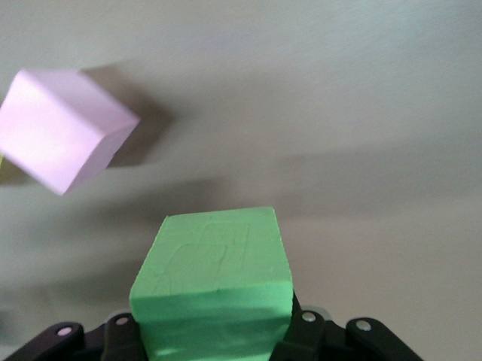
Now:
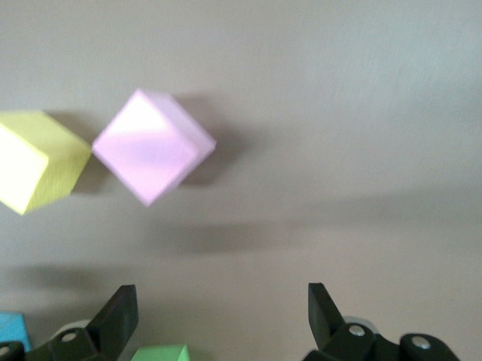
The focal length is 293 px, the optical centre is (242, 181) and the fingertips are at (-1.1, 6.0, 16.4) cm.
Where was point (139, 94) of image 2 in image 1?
[22, 74]
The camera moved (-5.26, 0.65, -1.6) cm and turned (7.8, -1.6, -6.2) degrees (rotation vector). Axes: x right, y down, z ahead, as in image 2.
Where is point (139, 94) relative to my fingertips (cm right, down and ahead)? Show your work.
Match in image 1: (22, 74)
Lens distortion: small
With the camera's turn undone = (22, 74) rotated by (-7.8, 1.6, 6.2) degrees = (53, 98)
Disparity in x = 53 - 139 = -86 px
Pixels from centre = 53 - 242 = -189 px
Depth = (focal length * move right - pixels from centre * move ahead) / disparity = (293 * (-5.26) - (-189) * (-1.6)) / (-86) = (-1541.18 - 302.4) / (-86) = -1843.58 / (-86) = 21.4 cm
Right of the camera = (x - centre x) * depth / focal length = (139 - 242) * 21.4 / 293 = -7.5 cm
Down from the camera = (y - centre y) * depth / focal length = (94 - 181) * 21.4 / 293 = -6.4 cm
Offset = (right, down, depth) - fingertips = (-7.5, -6.4, 21.4) - (-1.1, 6.0, 16.4) = (-6.4, -12.4, 5.0) cm
If I closed now, would that point be between the fingertips? no
